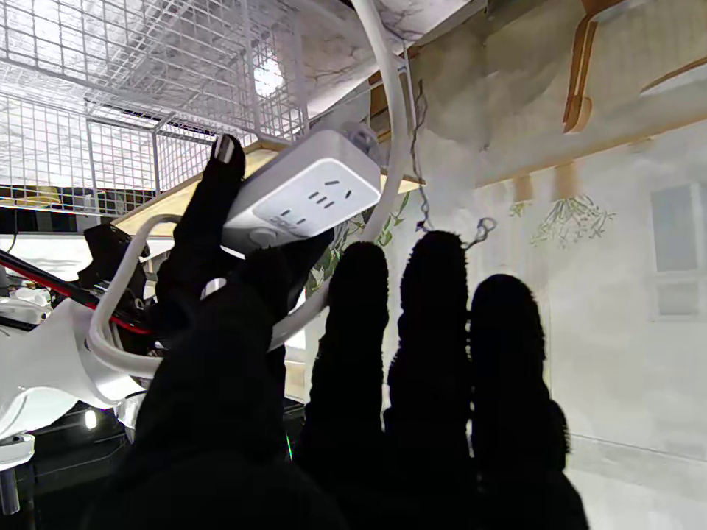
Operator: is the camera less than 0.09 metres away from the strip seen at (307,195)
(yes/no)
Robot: No.
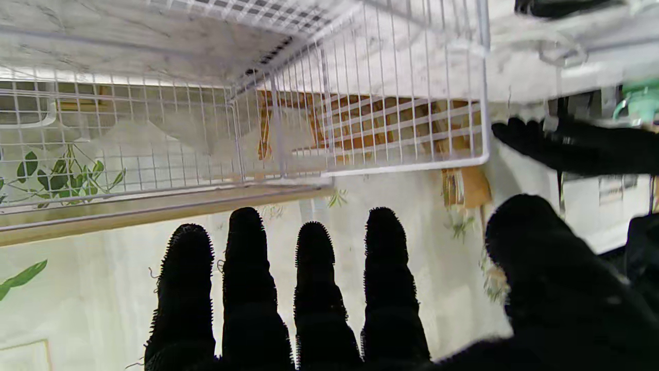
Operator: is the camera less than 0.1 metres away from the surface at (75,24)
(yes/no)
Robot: No.
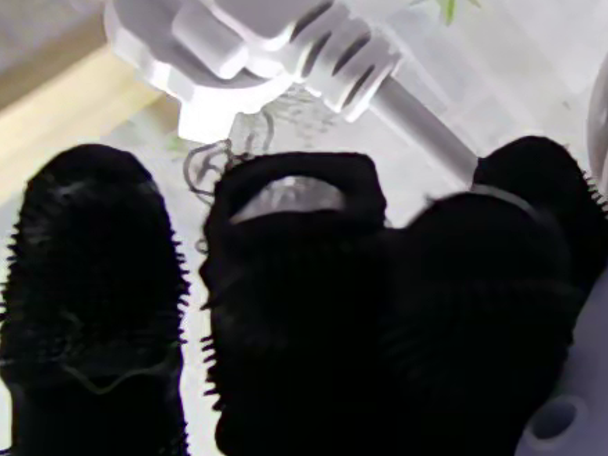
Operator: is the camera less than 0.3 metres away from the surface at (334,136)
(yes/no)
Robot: No.
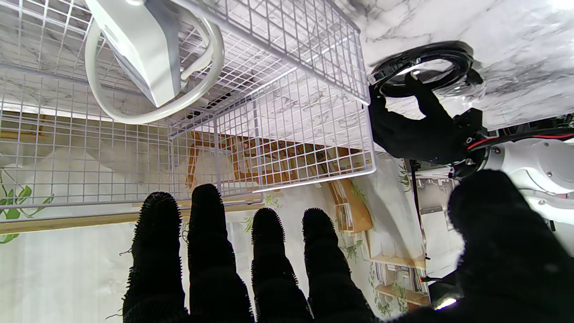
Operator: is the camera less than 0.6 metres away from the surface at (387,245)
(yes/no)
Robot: No.
